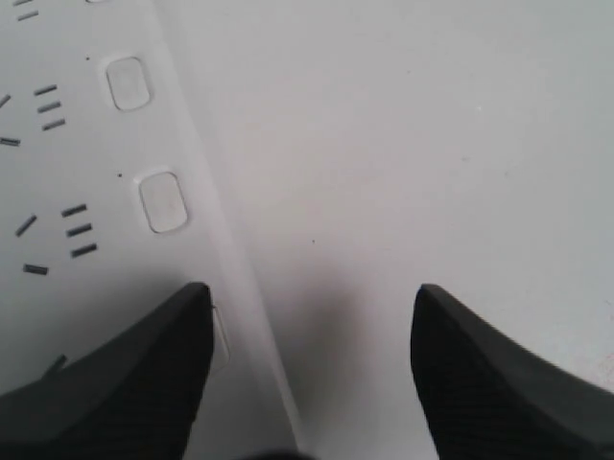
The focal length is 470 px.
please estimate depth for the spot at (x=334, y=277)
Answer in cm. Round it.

roughly 16 cm

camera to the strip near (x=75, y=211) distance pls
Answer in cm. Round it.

roughly 14 cm

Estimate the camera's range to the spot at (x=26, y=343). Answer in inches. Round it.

roughly 5 in

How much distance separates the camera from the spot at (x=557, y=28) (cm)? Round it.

roughly 18 cm

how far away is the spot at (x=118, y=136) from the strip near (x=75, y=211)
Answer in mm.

roughly 26 mm

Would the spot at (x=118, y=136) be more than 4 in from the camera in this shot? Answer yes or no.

yes

